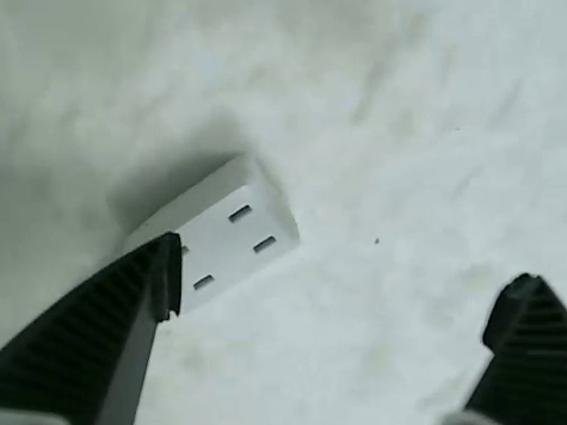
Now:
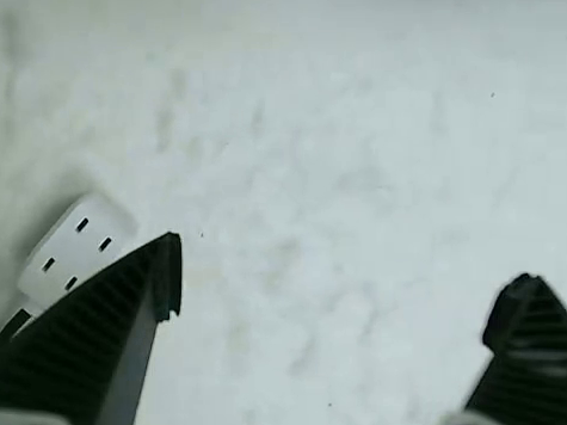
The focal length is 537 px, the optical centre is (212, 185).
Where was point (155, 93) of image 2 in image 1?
[379, 32]
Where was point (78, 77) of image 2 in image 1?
out of view
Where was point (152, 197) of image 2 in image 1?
[323, 178]
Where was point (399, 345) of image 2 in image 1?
hidden
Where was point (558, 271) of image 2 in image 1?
out of view
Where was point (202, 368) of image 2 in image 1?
[317, 385]
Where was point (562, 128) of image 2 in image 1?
out of view
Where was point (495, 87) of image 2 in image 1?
out of view
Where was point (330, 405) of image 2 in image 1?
out of view
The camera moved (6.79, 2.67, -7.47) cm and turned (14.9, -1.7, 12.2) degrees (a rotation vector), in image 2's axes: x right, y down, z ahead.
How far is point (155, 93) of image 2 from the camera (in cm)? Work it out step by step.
Same point in image 1: (379, 32)
Lens distortion: small
With the camera's turn undone = (379, 32) rotated by (-14.9, 1.7, -12.2) degrees = (368, 142)
Parallax in x = 368 - 155 = 213 px
Pixels from centre = 368 - 212 = 156 px
Depth = (focal length * move right - pixels from centre * move ahead) / parallax = (537 * 6.79 - 156 * (-7.47)) / 213 = (3646.23 - (-1165.32)) / 213 = 4811.55 / 213 = 22.6 cm
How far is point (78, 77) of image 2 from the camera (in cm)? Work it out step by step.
Same point in image 1: out of view, so can't triangulate
Depth by eye: about 22.5 cm
